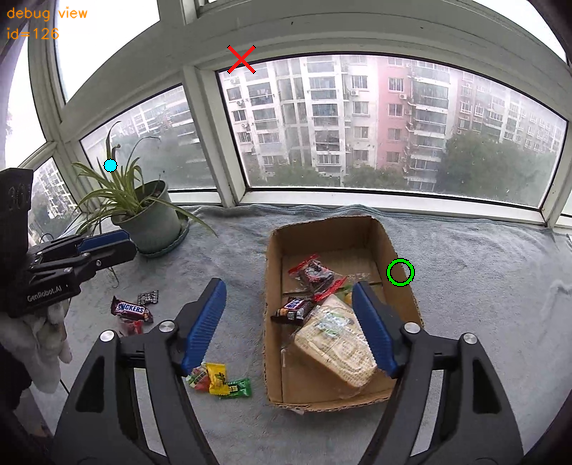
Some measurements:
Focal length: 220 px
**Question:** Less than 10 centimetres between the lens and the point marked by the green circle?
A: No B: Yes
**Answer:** A

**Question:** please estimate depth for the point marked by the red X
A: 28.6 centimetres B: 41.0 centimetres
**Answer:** A

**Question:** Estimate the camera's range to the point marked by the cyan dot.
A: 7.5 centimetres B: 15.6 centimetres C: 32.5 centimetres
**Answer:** C

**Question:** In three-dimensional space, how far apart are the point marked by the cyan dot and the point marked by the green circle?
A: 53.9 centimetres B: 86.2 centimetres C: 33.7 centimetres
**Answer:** A

